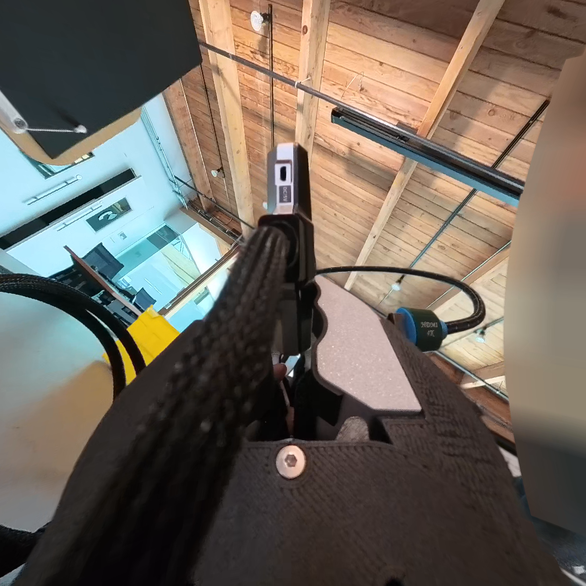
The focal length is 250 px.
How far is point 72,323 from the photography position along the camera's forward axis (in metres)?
0.440

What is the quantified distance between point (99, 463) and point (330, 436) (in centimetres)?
10.9

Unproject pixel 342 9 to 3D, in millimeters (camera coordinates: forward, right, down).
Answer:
(2015, 409, -2325)

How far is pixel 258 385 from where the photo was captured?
0.215ft

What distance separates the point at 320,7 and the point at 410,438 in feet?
9.962

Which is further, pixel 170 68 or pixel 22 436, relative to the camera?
pixel 170 68

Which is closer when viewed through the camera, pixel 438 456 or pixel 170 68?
pixel 438 456

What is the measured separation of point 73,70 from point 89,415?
0.488 m

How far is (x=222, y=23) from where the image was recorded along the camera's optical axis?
8.488 ft

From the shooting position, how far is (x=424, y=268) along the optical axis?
3277 mm

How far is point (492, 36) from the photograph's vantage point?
1636 millimetres

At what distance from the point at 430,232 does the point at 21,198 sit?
5.593 m

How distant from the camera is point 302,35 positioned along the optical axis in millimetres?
2078

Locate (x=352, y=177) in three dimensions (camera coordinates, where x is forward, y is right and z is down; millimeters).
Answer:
(3019, 737, -1415)

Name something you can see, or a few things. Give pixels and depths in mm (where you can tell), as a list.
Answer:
- yellow bin (149,336): 399 mm
- cable connector (425,330)
- black light track (428,152): 1979 mm
- thick braided black cable (222,333)
- HDMI switch (287,184): 113 mm

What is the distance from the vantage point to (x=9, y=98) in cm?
31.8

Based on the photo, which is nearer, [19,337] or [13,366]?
[13,366]

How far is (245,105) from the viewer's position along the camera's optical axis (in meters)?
3.293
